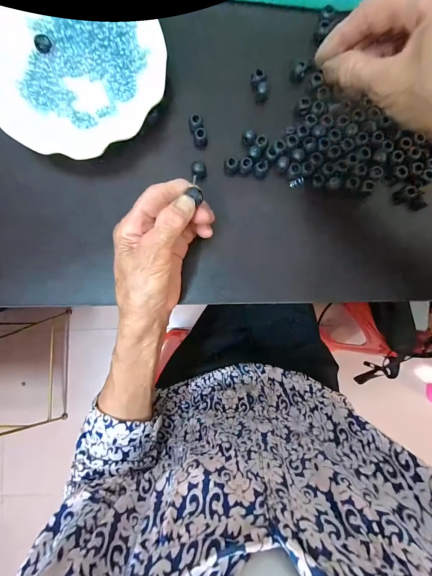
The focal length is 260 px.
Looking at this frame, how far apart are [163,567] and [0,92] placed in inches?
16.61

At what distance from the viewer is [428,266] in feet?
1.007

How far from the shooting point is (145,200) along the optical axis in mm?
222

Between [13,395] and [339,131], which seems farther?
[13,395]

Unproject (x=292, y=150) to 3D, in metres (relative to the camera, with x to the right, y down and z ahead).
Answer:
(0.080, -0.143, 0.275)

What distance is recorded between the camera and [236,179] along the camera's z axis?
28.8 centimetres

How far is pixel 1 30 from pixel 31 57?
0.034 m

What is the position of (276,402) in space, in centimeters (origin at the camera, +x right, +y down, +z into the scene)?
(7.7, 14.7, 33.9)

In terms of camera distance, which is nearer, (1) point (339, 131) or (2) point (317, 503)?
(2) point (317, 503)

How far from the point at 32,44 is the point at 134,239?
0.817ft

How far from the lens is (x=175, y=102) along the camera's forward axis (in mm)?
275

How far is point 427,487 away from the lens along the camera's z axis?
0.630ft

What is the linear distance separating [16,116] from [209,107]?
0.196 metres

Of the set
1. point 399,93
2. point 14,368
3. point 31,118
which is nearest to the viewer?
point 399,93

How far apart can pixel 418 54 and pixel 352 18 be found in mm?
59

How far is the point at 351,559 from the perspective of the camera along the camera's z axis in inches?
6.03

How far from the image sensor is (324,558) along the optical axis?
153 millimetres

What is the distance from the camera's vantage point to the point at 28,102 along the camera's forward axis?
0.887 ft

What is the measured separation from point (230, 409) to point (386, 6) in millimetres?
390

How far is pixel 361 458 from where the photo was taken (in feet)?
0.795

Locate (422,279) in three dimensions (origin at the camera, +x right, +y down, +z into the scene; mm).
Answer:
(245, -10, 314)

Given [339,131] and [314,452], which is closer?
[314,452]

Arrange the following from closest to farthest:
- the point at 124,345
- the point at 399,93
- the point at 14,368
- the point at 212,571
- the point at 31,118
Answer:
the point at 212,571 < the point at 399,93 < the point at 124,345 < the point at 31,118 < the point at 14,368
